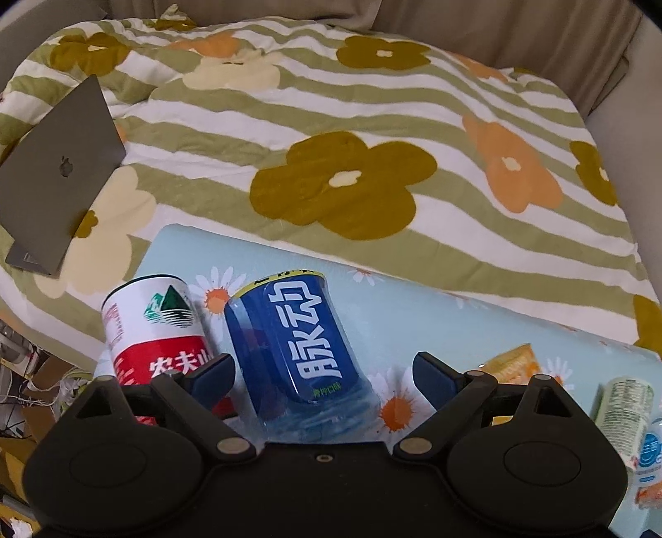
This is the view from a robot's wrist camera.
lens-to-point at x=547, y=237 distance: 49.0 centimeters
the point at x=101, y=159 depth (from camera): 42.8 centimeters
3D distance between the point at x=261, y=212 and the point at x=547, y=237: 54.0 centimeters
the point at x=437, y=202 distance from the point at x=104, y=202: 57.8 centimeters
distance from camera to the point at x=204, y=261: 22.0 centimeters
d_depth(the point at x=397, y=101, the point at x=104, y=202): 12.4 centimeters
